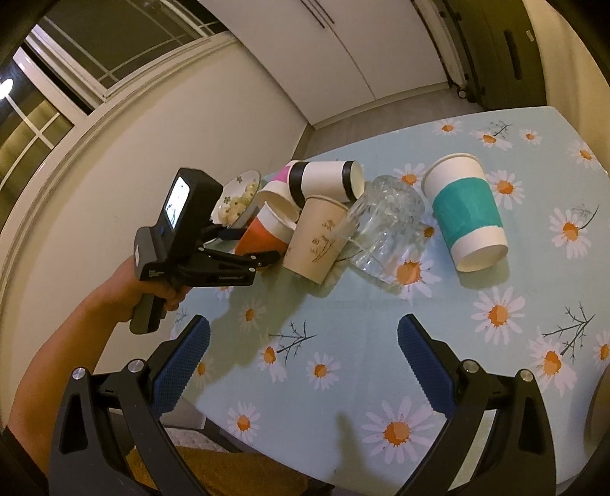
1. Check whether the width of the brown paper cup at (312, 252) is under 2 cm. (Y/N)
N.
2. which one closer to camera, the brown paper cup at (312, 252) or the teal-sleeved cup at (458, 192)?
The teal-sleeved cup.
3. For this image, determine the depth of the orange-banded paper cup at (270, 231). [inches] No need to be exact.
12 in.
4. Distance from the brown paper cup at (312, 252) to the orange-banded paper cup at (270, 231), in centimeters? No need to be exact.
9 cm.
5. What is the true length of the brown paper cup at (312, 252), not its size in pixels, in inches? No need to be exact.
4 in.
